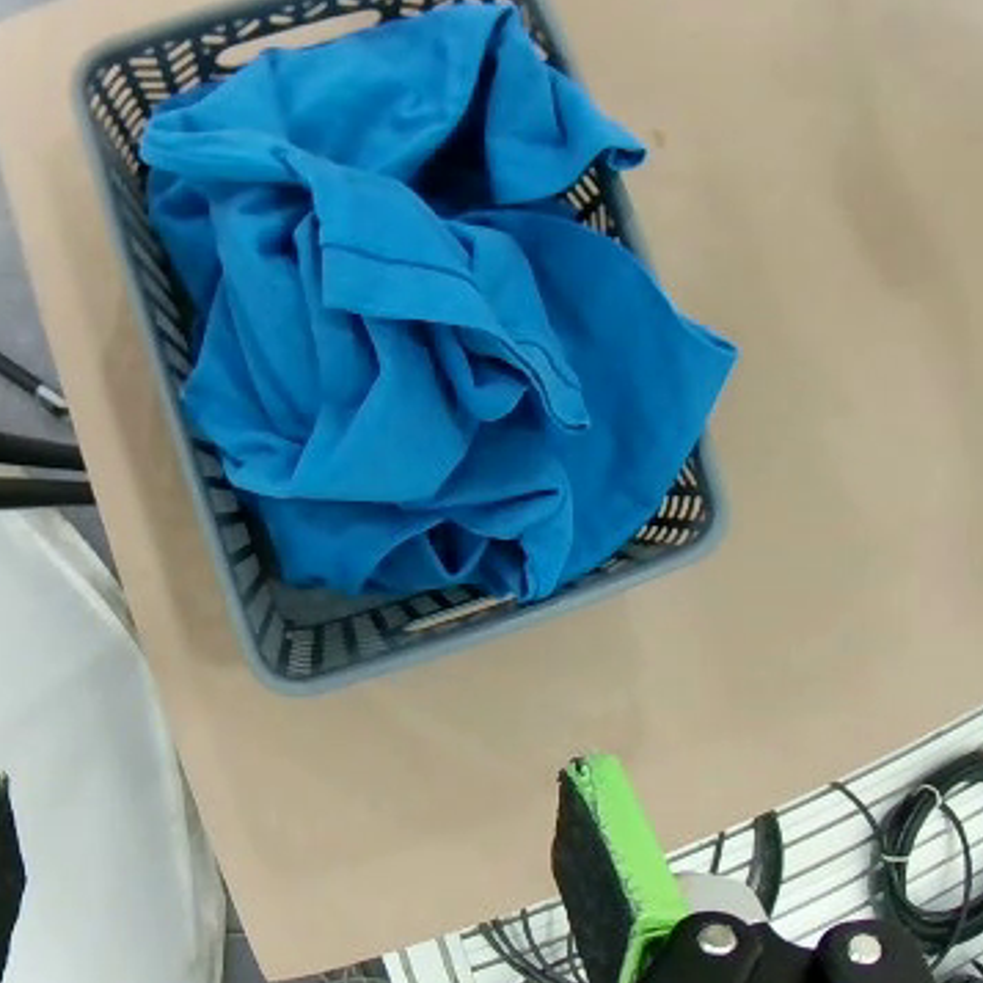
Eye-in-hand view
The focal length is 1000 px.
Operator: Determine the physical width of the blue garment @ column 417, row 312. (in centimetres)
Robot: 20.1 cm or so.
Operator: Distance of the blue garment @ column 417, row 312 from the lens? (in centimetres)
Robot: Approximately 33.7 cm.
